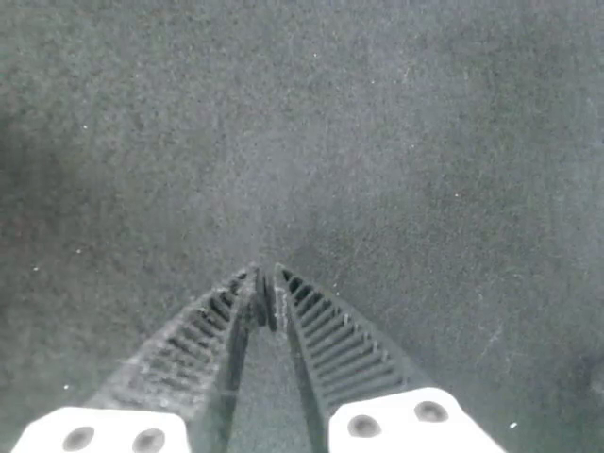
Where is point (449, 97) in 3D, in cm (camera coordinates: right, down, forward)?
(6.2, -5.0, 17.4)

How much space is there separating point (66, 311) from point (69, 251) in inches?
0.89

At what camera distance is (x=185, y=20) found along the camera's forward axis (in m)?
0.172

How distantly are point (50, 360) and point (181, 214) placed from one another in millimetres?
73

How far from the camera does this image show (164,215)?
0.546 ft

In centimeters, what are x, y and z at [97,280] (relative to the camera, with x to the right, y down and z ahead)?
(-7.6, 2.3, 16.4)

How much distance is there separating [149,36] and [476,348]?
178 mm

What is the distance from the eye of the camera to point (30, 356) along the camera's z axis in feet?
0.527

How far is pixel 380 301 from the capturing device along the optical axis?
6.62 inches

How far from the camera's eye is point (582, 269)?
6.78 inches

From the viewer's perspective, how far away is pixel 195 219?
16.7 centimetres

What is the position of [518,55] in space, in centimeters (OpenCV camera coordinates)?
(9.1, -6.8, 17.7)

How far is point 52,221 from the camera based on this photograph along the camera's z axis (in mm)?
165

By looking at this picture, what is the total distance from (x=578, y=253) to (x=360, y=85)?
111 mm

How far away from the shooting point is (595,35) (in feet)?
0.586

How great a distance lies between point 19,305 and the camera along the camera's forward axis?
0.531ft

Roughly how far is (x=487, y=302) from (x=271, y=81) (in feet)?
0.403

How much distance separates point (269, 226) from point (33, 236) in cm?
9.0
